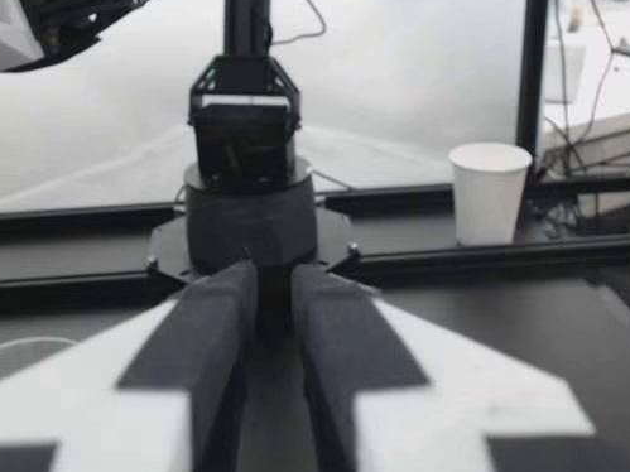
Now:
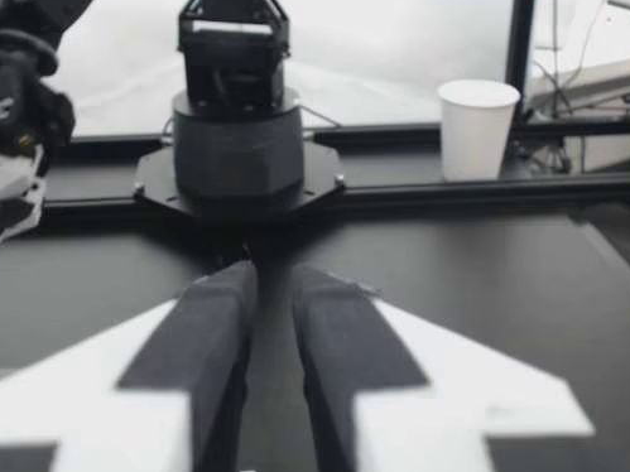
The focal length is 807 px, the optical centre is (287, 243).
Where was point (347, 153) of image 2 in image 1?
[361, 218]
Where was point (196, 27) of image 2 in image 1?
[207, 101]
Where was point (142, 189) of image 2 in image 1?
[155, 263]
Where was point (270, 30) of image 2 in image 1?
[283, 102]
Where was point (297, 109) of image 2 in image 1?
[309, 177]
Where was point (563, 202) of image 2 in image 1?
[579, 265]
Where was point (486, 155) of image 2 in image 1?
[500, 219]
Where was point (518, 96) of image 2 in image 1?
[530, 158]
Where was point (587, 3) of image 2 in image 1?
[594, 53]
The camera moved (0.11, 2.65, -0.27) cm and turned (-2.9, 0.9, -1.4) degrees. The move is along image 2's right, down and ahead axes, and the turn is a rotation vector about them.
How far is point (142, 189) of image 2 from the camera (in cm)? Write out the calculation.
In image 1: (155, 263)
Lens distortion: small
Without the rotation = (155, 263) rotated by (2.9, -0.9, 1.4) degrees = (142, 219)
Parallax in y = 219 − 189 = 30 px
Pixels from centre = 219 − 243 = -24 px
Depth = (focal length × move down − pixels from centre × move ahead) ÷ parallax = (807 × 2.65 − (-24) × (-0.27)) ÷ 30 = (2138.55 − 6.48) ÷ 30 = 2132.07 ÷ 30 = 71.1 cm
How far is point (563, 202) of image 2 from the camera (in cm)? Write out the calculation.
In image 1: (579, 265)
Lens distortion: small
Without the rotation = (579, 265) rotated by (2.9, -0.9, 1.4) degrees = (565, 231)
Parallax in y = 231 − 202 = 29 px
Pixels from centre = 231 − 243 = -12 px
Depth = (focal length × move down − pixels from centre × move ahead) ÷ parallax = (807 × 2.65 − (-12) × (-0.27)) ÷ 29 = (2138.55 − 3.24) ÷ 29 = 2135.31 ÷ 29 = 73.6 cm
